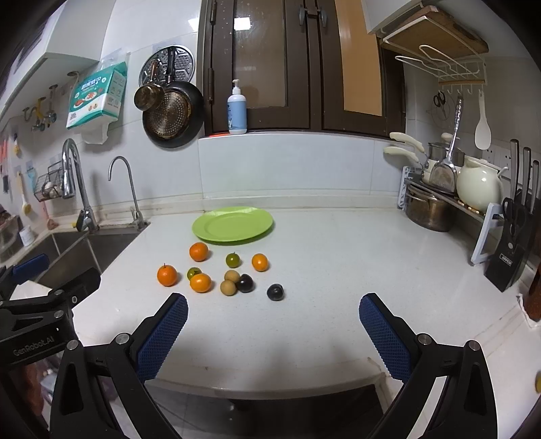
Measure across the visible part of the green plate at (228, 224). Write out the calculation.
True size ~ 21.5 cm
Edges: (192, 227), (272, 221)
Size in the image = sqrt((272 - 192)**2 + (227 - 221)**2) = 80 px
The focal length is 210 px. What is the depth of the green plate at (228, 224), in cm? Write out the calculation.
Depth = focal length * true size / size in the image = 210 * 21.5 / 80 = 56.4 cm
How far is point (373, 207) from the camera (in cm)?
68.9
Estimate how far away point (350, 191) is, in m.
0.68
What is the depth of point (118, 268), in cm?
38.0
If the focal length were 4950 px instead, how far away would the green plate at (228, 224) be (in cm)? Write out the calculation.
Depth = focal length * true size / size in the image = 4950 * 21.5 / 80 = 1330.3 cm
